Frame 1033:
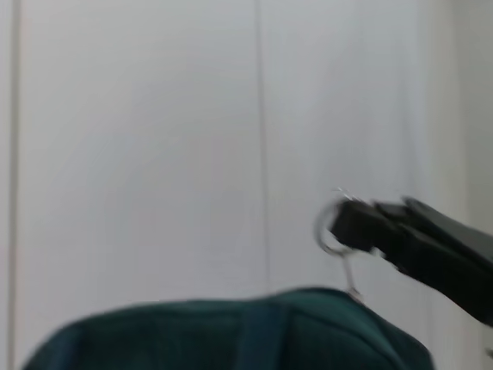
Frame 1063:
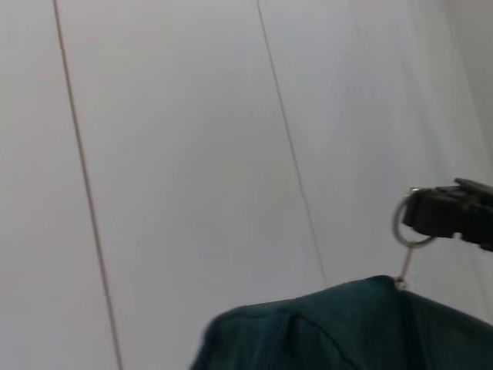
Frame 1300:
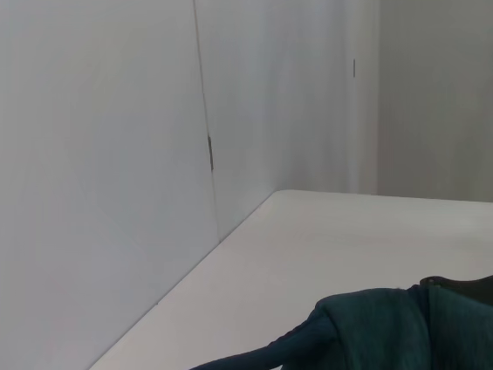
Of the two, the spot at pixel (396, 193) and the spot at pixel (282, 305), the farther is the spot at pixel (396, 193).
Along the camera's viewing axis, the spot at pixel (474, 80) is 1.458 m out.
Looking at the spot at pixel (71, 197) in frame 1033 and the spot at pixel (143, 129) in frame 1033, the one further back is the spot at pixel (143, 129) in frame 1033.
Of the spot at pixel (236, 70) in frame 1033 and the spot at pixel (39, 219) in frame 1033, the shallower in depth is the spot at pixel (39, 219) in frame 1033.
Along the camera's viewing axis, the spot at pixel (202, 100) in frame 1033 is 0.636 m out.
